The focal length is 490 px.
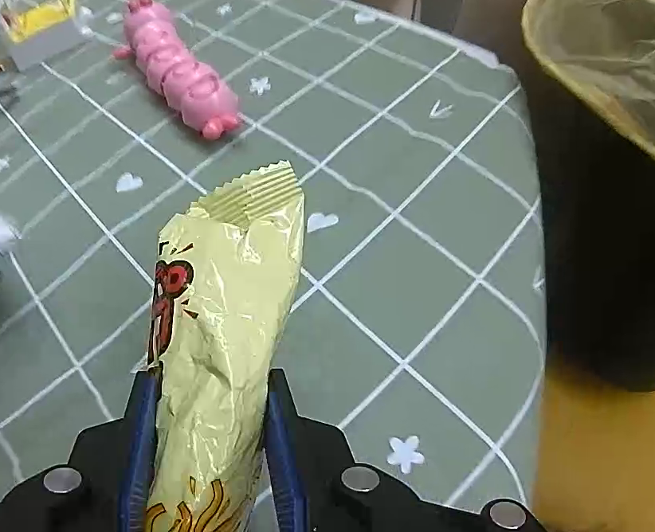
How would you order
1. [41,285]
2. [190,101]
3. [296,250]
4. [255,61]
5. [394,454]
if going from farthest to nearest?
1. [255,61]
2. [190,101]
3. [41,285]
4. [394,454]
5. [296,250]

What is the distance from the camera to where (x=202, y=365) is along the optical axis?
0.108 m

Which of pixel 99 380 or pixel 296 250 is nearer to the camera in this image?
pixel 296 250

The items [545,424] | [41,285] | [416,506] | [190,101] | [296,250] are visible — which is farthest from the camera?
[545,424]

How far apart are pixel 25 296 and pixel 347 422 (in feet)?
0.547

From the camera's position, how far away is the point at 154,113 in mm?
274

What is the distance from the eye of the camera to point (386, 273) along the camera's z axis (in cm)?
20.8

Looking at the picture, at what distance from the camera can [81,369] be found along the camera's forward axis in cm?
19.1

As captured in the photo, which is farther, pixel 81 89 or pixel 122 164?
pixel 81 89

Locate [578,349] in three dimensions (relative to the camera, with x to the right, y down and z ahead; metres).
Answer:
(0.205, 0.064, 0.355)

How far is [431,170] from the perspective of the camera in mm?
235

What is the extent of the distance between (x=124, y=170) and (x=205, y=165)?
47mm

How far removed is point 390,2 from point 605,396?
715 mm

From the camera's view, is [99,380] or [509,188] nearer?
[99,380]

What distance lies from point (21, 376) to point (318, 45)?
0.261 meters

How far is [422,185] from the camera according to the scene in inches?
9.09

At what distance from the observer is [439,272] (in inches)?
8.14

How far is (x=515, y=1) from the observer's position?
31.3 cm

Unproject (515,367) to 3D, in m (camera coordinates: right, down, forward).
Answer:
(0.077, 0.039, 0.185)

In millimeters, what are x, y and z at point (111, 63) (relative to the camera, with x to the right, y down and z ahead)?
(-150, -150, 311)

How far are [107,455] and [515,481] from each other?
0.150 m

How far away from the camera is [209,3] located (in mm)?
343

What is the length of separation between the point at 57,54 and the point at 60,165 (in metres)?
0.148
